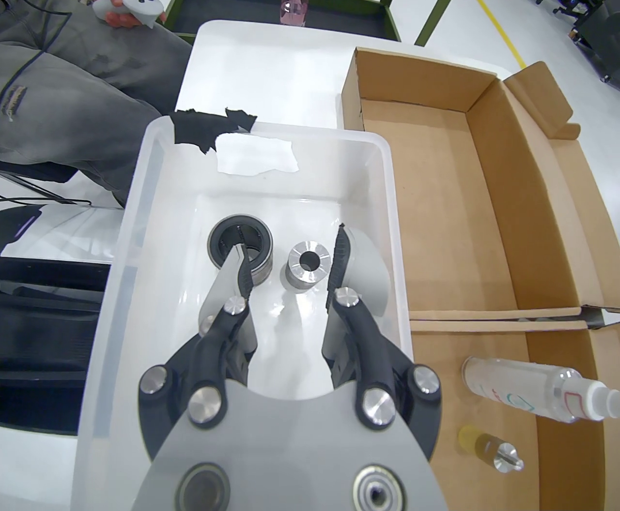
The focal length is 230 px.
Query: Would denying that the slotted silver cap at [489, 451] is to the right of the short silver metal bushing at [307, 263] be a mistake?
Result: yes
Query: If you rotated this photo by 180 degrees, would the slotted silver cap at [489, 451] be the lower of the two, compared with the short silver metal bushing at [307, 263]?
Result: no
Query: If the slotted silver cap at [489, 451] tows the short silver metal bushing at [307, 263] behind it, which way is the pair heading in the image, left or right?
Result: right
